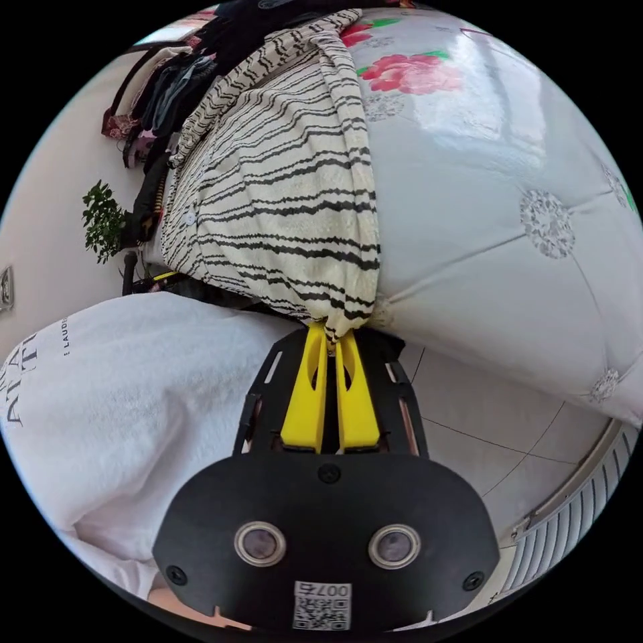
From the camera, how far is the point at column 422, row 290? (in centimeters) 9 centimeters
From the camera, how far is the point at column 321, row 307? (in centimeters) 11 centimeters
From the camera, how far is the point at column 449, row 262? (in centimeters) 7 centimeters
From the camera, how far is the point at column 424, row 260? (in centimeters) 8 centimeters
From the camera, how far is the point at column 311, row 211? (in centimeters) 11 centimeters
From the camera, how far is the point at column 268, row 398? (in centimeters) 7 centimeters
